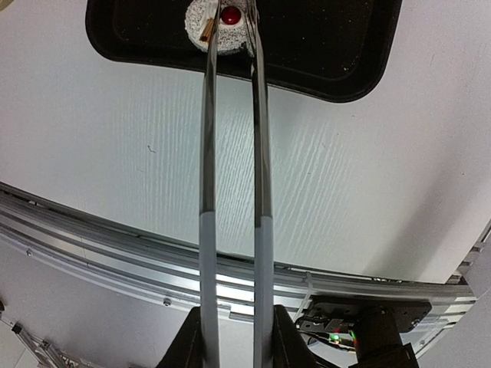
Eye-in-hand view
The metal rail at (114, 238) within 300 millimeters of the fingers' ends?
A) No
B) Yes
B
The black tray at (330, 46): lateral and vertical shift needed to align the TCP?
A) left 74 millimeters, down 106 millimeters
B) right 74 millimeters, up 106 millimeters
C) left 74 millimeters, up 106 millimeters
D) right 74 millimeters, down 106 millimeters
B
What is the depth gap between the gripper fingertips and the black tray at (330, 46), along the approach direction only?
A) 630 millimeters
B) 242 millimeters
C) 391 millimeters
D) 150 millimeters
D
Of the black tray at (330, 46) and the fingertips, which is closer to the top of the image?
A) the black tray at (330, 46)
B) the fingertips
A
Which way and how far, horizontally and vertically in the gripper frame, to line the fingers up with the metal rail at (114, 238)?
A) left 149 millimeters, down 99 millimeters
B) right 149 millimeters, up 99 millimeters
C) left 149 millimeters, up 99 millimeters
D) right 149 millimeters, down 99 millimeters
A
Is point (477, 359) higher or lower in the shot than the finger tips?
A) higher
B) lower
B
